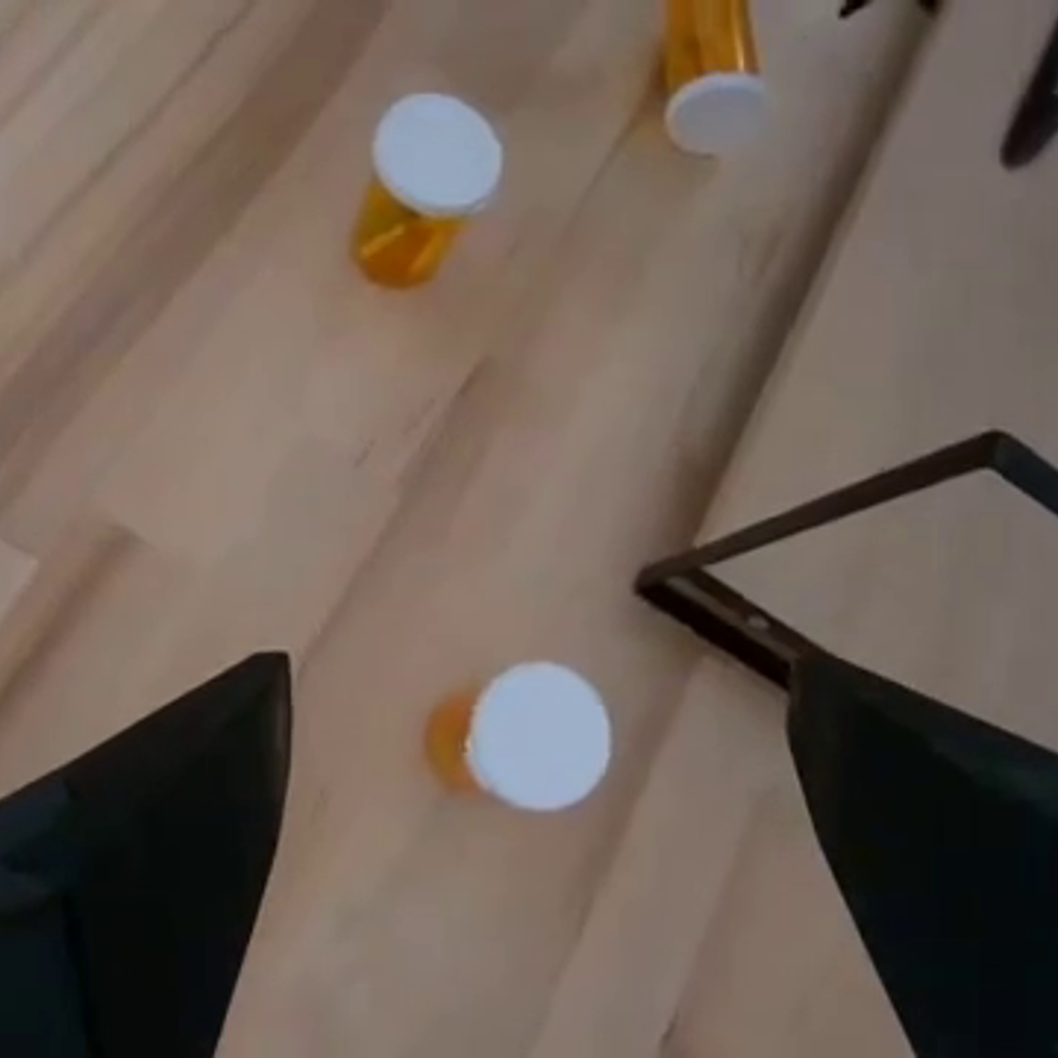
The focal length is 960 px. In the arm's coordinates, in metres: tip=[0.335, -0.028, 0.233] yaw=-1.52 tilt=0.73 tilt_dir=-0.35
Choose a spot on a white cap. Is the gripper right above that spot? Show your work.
White cap: at (439, 145)
Going straight down, the gripper lands at: (267, 796)
Error right in the picture ≈ 0.035 m
Error up in the picture ≈ 0.217 m
Picture right, in the arm's axes = (cos(yaw), sin(yaw)) = (cos(-1.52), sin(-1.52)) = (0.051, -0.999)
Picture up, in the arm's axes = (-sin(yaw), cos(yaw)) = (0.999, 0.051)
Move = error right × picture right + error up × picture up = 0.035 × (0.051, -0.999) + 0.217 × (0.999, 0.051) = (0.219, -0.024) m
Target = tip + move = (0.335, -0.028) + (0.219, -0.024) = (0.554, -0.052) m
Length of the move = √(0.219² + (-0.024)²) = 0.220 m
Lined up (within 0.02 m)? 0.220 ≥ 0.02, so no
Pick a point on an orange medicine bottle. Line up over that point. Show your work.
Orange medicine bottle: at (712, 63)
Going straight down, the gripper lands at: (267, 796)
Error right in the picture ≈ 0.168 m
Error up in the picture ≈ 0.316 m
Picture right, in the arm's axes = (cos(yaw), sin(yaw)) = (cos(-1.52), sin(-1.52)) = (0.051, -0.999)
Picture up, in the arm's axes = (-sin(yaw), cos(yaw)) = (0.999, 0.051)
Move = error right × picture right + error up × picture up = 0.168 × (0.051, -0.999) + 0.316 × (0.999, 0.051) = (0.324, -0.152) m
Target = tip + move = (0.335, -0.028) + (0.324, -0.152) = (0.659, -0.180) m
Length of the move = √(0.324² + (-0.152)²) = 0.358 m
Already lined up (within 0.02 m)? 0.358 ≥ 0.02, so no
